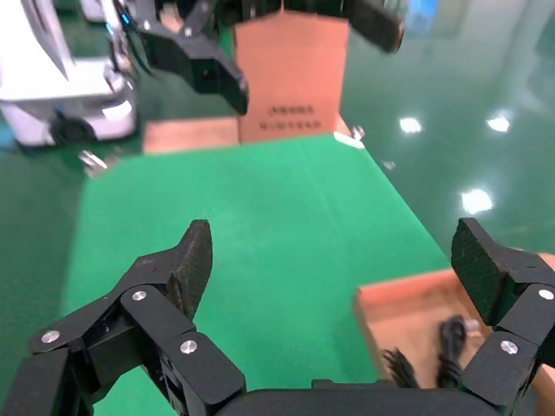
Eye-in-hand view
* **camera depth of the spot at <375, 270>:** 59 cm
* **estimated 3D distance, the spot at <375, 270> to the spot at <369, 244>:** 6 cm
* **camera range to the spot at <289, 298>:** 55 cm
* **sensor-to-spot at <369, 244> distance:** 63 cm
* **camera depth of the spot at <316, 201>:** 71 cm
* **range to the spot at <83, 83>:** 202 cm
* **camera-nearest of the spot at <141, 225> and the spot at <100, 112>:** the spot at <141, 225>
